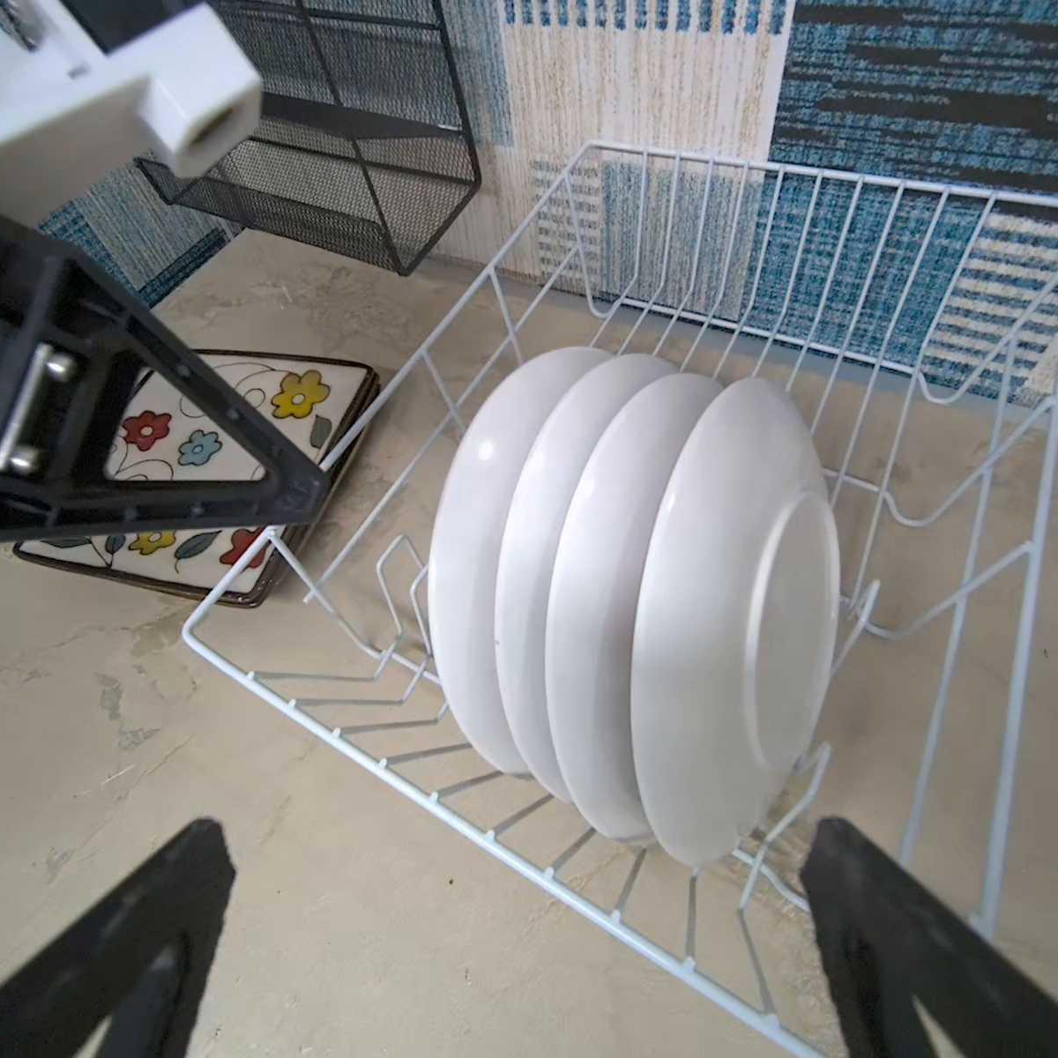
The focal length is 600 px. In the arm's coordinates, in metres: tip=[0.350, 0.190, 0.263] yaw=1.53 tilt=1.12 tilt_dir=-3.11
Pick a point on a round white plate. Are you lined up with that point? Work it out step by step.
Round white plate: pixel (613, 509)
Going straight down, the gripper lands at: (595, 964)
Error right in the image: about 0.023 m
Error up in the image: about 0.118 m
Image right, in the arm's axes = (cos(yaw), sin(yaw)) = (cos(1.53), sin(1.53)) = (0.041, 0.999)
Image up, in the arm's axes = (-sin(yaw), cos(yaw)) = (-0.999, 0.041)
Move = error right * image right + error up * image up = 0.023 * (0.041, 0.999) + 0.118 * (-0.999, 0.041) = (-0.117, 0.028) m
Target = tip + move = (0.350, 0.190) + (-0.117, 0.028) = (0.233, 0.218) m
Distance to move = sqrt((-0.117)^2 + 0.028^2) = 0.120 m
Lined up (within 0.02 m)? 0.120 >= 0.02, so no
